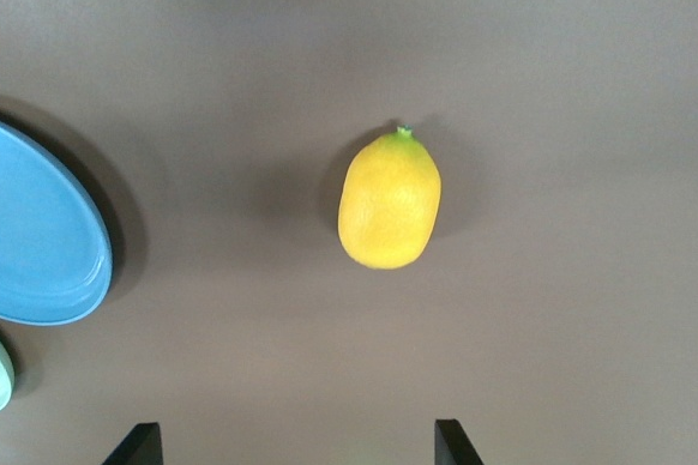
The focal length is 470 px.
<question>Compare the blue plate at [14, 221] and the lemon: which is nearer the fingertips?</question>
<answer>The lemon.</answer>
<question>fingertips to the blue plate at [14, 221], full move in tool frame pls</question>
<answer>Left by 24.3 cm, up by 6.5 cm, forward by 22.0 cm.</answer>
